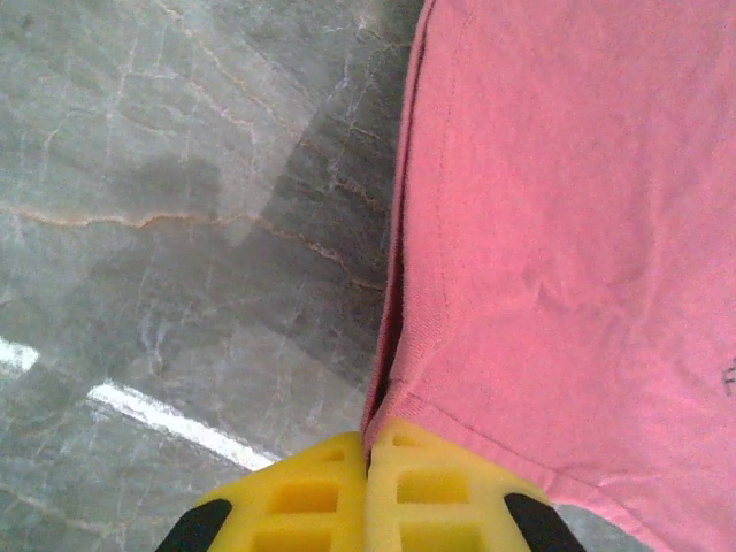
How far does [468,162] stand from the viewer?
16.9 centimetres

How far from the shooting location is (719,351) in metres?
0.221

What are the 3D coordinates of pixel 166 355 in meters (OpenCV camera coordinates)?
(-0.069, 0.028, 0.159)

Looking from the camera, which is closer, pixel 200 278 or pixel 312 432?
pixel 200 278

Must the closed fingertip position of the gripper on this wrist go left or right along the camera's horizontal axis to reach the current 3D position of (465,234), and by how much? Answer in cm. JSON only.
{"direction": "right", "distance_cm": 3.8}

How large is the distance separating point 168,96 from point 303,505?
0.132 meters

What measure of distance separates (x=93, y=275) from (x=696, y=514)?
31.7 cm

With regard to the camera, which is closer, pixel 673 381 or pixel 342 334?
pixel 342 334

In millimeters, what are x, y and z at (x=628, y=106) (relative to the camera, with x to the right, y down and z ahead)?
(111, -72, 188)

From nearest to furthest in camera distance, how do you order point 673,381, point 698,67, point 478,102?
1. point 478,102
2. point 698,67
3. point 673,381

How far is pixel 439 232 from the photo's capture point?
0.546 ft

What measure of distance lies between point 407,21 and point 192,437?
17.7 cm

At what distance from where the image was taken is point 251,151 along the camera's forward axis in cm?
15.8

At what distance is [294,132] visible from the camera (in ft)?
0.534

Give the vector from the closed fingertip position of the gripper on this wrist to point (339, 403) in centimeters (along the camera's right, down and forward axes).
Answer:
(-1.1, 1.8, 9.5)

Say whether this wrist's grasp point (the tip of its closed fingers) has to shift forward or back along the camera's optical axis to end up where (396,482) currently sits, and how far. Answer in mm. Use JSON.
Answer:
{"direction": "back", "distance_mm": 24}

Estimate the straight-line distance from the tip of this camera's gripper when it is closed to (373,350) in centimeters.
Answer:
9.6

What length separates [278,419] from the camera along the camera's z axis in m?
0.179

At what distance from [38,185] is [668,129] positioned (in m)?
0.241

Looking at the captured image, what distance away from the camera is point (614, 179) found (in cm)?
19.0

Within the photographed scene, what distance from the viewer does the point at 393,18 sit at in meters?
0.169

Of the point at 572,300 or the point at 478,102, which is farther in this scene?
the point at 572,300

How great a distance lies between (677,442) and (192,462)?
23.4 centimetres

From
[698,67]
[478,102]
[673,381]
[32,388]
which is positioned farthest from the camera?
[673,381]

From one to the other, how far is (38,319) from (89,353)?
0.018 metres

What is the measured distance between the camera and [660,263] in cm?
20.3

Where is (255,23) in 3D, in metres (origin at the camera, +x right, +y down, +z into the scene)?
(-0.036, -0.086, 0.152)
